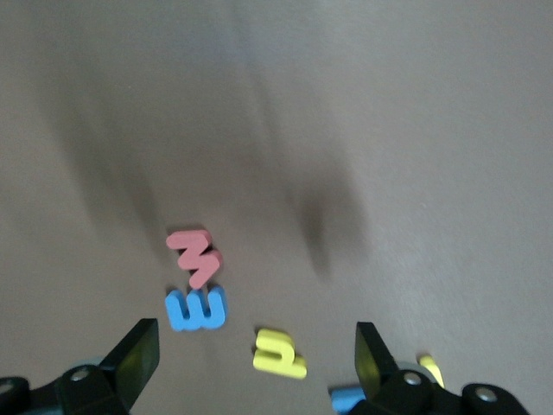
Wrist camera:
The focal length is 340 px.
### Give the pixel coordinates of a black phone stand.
can't see any black phone stand

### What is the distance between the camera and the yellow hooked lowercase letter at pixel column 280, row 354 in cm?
20.9 centimeters

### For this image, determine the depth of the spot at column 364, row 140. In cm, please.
17.7 centimeters

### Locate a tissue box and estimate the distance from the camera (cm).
no tissue box in this image

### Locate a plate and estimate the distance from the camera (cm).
can't see any plate

